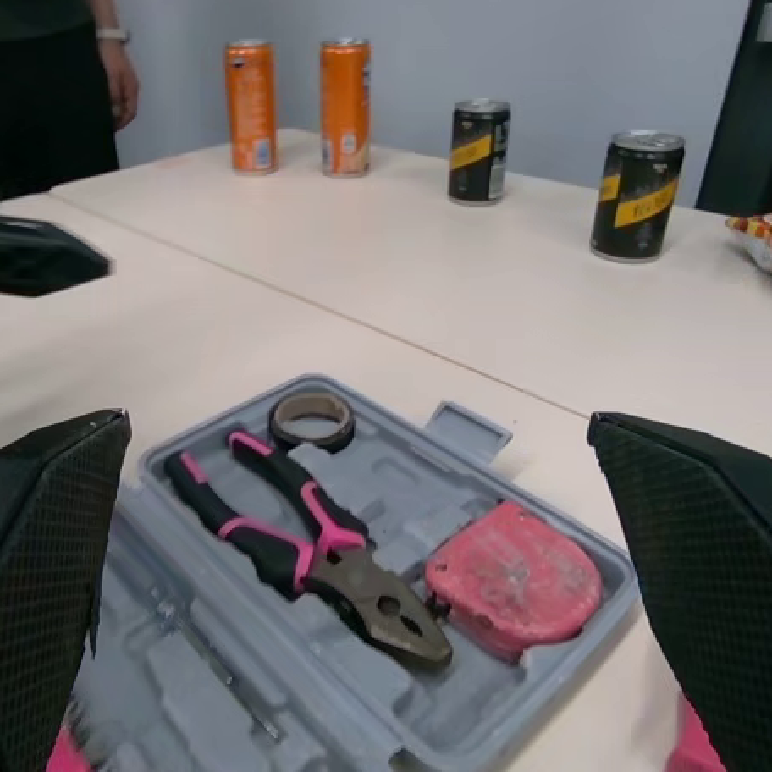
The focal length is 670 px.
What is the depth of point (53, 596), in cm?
7.3
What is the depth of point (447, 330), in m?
0.45
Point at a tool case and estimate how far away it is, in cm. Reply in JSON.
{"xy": [214, 674], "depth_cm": 22.4}
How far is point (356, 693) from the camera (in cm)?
21.3
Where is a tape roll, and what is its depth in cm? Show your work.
Position in the image: (319, 403)
Endpoints: (270, 422), (354, 422)
Apparent span = 354 − 270 = 84 px
True span ≈ 4.4 cm
Distance from the camera = focal length × true span / apparent span = 670 × 4.4 / 84 = 35.1 cm
